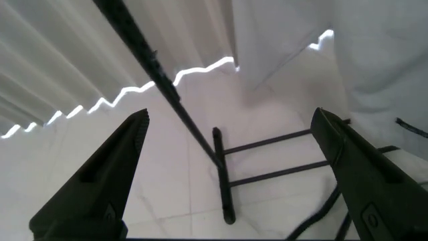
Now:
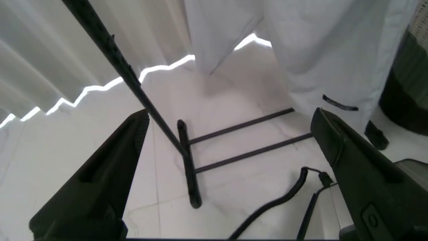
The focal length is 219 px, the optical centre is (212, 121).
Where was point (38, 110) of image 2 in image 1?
[81, 108]
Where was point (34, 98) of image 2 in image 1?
[77, 97]
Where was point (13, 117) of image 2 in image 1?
[60, 114]
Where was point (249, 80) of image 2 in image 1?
[291, 87]
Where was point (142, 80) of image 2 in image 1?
[177, 83]
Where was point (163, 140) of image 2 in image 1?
[197, 148]
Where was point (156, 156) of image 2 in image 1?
[190, 164]
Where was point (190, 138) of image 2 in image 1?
[225, 147]
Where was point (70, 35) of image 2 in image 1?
[111, 38]
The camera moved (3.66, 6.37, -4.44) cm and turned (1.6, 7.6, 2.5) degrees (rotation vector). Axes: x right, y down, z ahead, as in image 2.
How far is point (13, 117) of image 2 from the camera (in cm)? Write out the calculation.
Match in image 1: (60, 114)
Lens distortion: small
Corrected for the turn = (60, 114) rotated by (-1.6, -7.6, -2.5) degrees = (12, 128)
Shift in y = 128 - 117 = 11 px
Pixels from centre = 128 - 121 = 7 px
Depth = (focal length * move down - pixels from centre * move ahead) / shift = (219 * 6.37 - 7 * (-4.44)) / 11 = (1395.03 - (-31.08)) / 11 = 1426.11 / 11 = 129.6 cm
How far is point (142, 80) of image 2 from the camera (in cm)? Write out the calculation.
Match in image 1: (177, 83)
Lens distortion: small
Corrected for the turn = (177, 83) rotated by (-1.6, -7.6, -2.5) degrees = (145, 90)
Shift in y = 90 - 80 = 10 px
Pixels from centre = 90 - 121 = -31 px
Depth = (focal length * move down - pixels from centre * move ahead) / shift = (219 * 6.37 - (-31) * (-4.44)) / 10 = (1395.03 - 137.64) / 10 = 1257.39 / 10 = 125.7 cm
